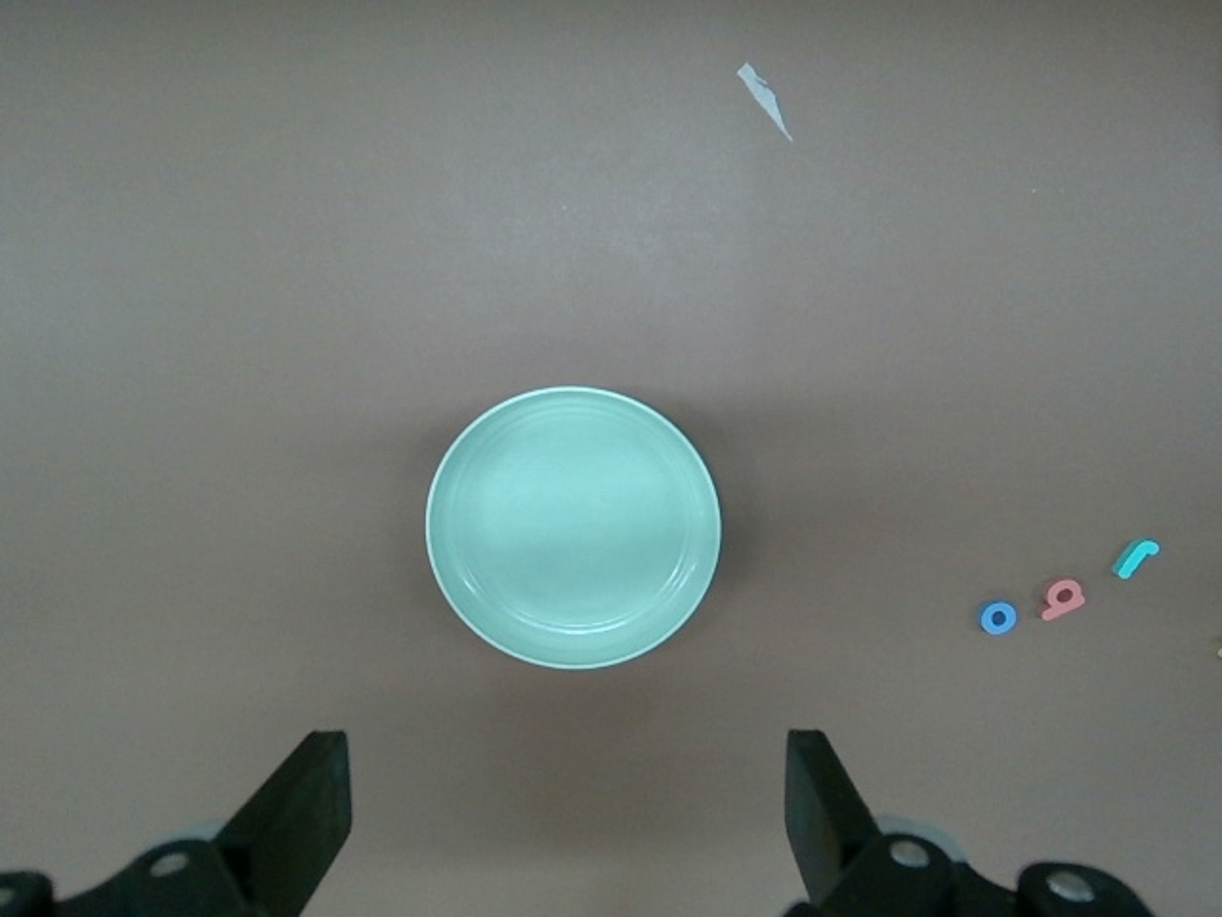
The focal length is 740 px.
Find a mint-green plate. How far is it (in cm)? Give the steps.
Position in the image: (575, 516)
Edge pixels: (426, 528), (718, 528)
Size in pixels = 718 - 426 = 292 px
Real size ~ 19.7 cm
Distance = focal length * real size / size in pixels = 740 * 19.7 / 292 = 49.9 cm
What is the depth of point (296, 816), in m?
0.125
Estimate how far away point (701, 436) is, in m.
0.507
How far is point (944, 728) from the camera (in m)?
0.554
